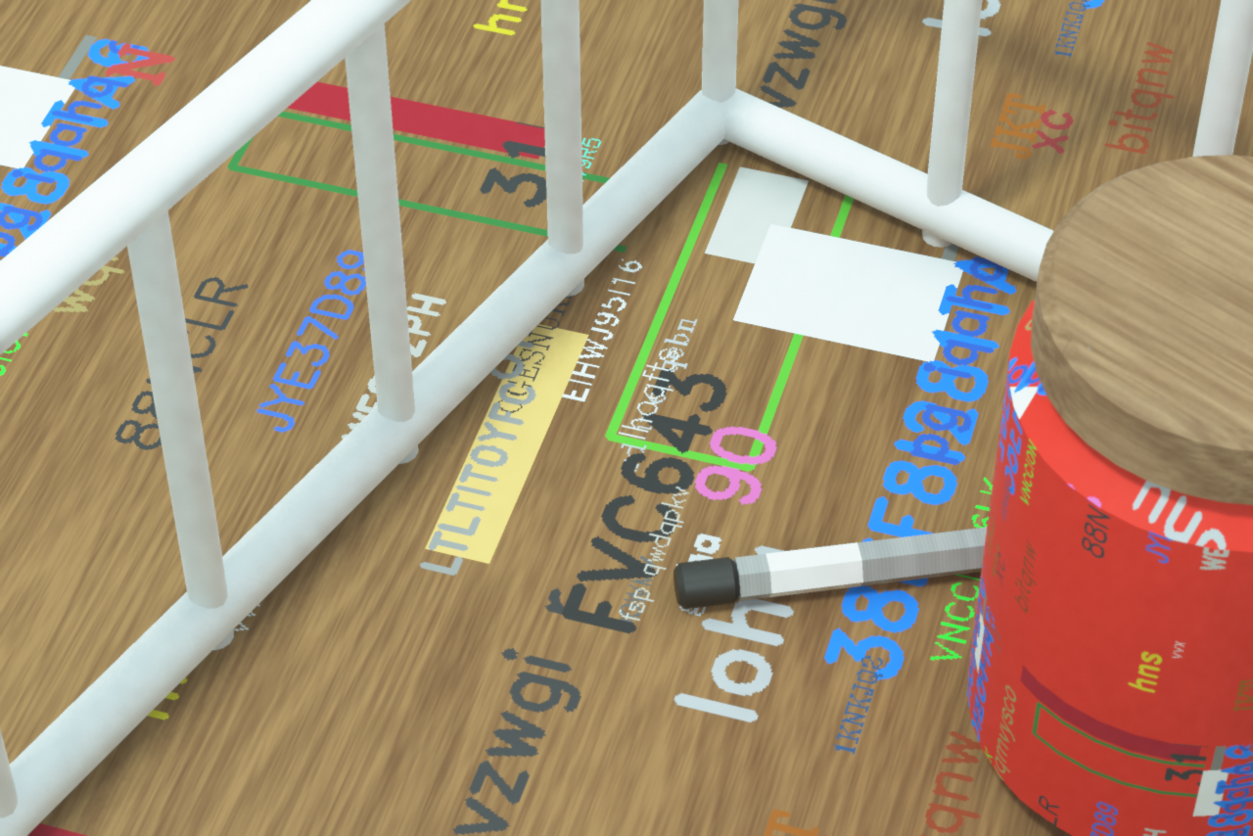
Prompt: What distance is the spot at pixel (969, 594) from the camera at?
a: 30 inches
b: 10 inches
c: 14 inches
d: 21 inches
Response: d

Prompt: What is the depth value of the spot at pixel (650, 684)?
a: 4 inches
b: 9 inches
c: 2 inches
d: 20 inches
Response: d

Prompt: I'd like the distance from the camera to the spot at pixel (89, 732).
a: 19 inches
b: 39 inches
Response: a

